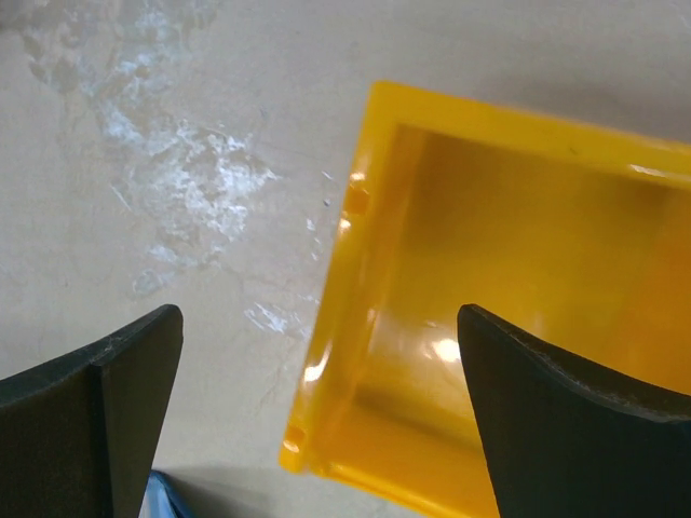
The orange tray @ (549, 313) is how far from point (520, 229)?
(A) 10 cm (B) 17 cm (C) 6 cm (D) 4 cm

(D)

Straight-line distance, point (259, 407) to point (374, 461)?
(A) 12 cm (B) 8 cm (C) 6 cm

(B)

How far back from the lens is point (259, 407)?
(A) 55 cm (B) 38 cm (C) 19 cm (D) 27 cm

(D)

In this image, is the orange tray @ (549, 313) over 12 cm away from the camera?
(A) Yes (B) No

(A)

